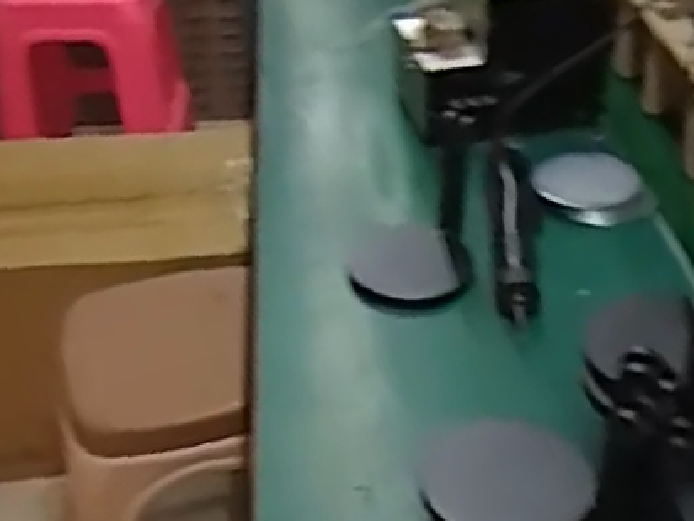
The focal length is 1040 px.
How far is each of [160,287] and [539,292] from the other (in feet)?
2.178

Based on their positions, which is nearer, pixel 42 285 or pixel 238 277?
pixel 238 277

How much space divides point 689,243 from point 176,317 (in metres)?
0.663

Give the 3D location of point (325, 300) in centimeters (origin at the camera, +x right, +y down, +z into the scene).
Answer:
(-1.6, 3.2, 84.1)

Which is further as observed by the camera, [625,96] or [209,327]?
[209,327]

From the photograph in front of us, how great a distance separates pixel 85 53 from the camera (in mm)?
2278

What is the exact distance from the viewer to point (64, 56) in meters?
2.341

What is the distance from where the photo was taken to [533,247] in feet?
2.671

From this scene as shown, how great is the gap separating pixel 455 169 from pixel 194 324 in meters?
0.496

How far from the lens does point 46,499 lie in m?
1.616

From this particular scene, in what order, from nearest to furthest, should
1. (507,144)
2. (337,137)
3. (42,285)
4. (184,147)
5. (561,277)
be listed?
1. (561,277)
2. (507,144)
3. (337,137)
4. (42,285)
5. (184,147)

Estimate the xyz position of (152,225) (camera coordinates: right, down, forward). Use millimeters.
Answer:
(-286, -52, 1563)

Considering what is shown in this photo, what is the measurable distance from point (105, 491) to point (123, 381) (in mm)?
200

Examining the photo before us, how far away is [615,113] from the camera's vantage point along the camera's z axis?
1035 millimetres

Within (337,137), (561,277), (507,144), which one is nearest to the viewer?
(561,277)

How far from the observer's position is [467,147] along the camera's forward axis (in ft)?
3.111

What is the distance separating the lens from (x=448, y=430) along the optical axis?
645 millimetres

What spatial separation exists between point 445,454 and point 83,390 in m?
0.791

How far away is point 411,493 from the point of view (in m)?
0.637

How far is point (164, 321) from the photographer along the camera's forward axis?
1.302 m

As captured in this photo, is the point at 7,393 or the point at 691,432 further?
the point at 7,393

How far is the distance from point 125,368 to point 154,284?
0.111 meters

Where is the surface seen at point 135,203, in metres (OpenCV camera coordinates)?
(-0.320, -0.087, 1.609)
